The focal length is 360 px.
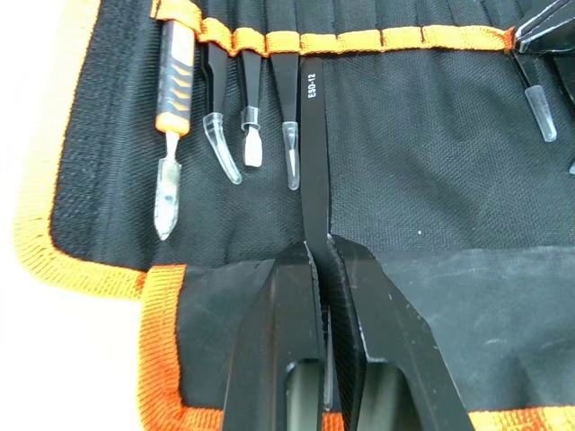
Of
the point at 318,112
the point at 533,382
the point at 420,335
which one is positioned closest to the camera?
the point at 420,335

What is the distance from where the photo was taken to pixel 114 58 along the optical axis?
0.404 ft

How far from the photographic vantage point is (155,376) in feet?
0.322

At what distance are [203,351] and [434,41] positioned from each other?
140 mm

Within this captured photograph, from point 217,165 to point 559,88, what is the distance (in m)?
0.132

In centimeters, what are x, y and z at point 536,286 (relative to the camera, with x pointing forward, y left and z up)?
(10.8, -7.7, -2.3)

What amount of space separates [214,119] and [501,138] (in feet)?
0.337

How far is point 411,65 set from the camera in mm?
138

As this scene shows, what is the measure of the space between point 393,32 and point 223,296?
119 millimetres

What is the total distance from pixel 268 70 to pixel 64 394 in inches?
4.98

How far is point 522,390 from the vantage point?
9.8 centimetres

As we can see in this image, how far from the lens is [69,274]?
0.105 m

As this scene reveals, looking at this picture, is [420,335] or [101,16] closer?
[420,335]

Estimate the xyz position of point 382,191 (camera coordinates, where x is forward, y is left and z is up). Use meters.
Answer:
(0.120, -0.032, 0.007)

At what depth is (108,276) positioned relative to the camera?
0.347 feet

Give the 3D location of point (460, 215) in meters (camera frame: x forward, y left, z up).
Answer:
(0.117, -0.057, -0.001)

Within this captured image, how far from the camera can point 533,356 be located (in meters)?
0.101

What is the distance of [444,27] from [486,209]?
3.02 inches

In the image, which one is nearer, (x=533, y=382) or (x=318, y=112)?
(x=533, y=382)

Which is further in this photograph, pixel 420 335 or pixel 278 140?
pixel 278 140

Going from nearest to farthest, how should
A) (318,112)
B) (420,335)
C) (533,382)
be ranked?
(420,335), (533,382), (318,112)

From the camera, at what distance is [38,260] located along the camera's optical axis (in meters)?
0.105

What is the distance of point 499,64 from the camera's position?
5.49 inches
